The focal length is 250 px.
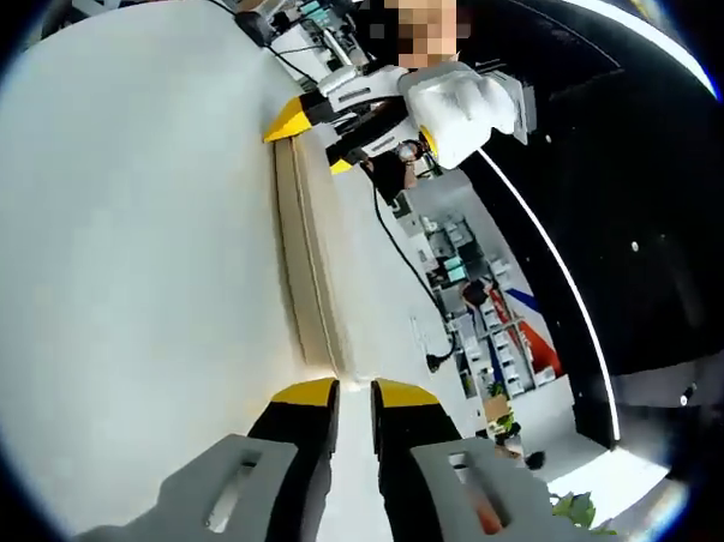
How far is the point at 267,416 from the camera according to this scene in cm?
7.3

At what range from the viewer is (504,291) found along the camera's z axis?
4.399 metres

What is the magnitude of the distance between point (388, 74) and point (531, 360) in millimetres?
4964

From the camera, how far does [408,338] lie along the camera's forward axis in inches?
15.07

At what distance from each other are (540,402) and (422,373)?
483.6 cm

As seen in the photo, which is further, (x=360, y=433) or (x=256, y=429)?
(x=360, y=433)

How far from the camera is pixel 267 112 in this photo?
22.3 cm

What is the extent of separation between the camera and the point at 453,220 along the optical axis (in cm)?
502.5

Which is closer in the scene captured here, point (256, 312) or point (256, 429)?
point (256, 429)

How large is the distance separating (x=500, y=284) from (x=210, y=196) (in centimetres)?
520.3

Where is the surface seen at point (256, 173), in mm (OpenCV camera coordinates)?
(-79, -73, 169)

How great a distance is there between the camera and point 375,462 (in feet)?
0.499

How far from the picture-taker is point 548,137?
2.204 meters

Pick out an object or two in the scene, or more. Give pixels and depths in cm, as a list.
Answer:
- case (312, 266): 15.3 cm

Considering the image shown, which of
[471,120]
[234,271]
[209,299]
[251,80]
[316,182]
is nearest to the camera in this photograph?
[209,299]

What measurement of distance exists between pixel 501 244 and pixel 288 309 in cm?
541.2

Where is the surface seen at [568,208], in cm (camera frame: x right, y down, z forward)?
(277.7, -82.3, 248.2)

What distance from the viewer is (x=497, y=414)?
209.3 cm
